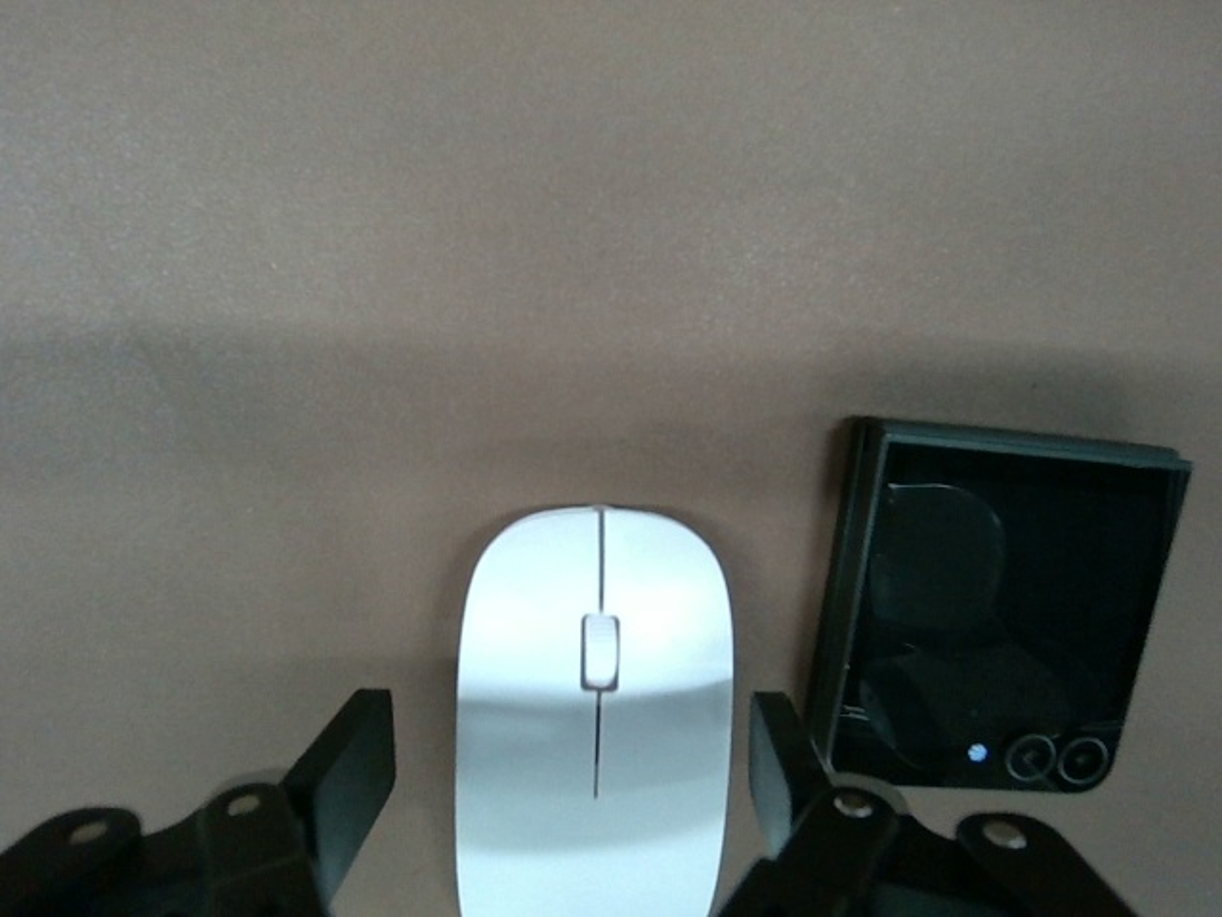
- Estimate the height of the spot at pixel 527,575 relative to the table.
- It's 17 mm up.
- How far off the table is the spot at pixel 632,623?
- It's 21 mm up.
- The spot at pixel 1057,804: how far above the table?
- It's 0 mm up.
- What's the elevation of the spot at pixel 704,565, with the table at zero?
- Its height is 16 mm.
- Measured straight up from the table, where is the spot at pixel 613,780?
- Its height is 23 mm.
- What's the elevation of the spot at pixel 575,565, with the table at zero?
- Its height is 17 mm.
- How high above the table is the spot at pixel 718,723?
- Its height is 22 mm.
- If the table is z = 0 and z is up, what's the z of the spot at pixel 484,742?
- It's 21 mm up.
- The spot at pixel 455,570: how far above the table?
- Its height is 0 mm.
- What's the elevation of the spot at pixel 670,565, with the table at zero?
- Its height is 17 mm.
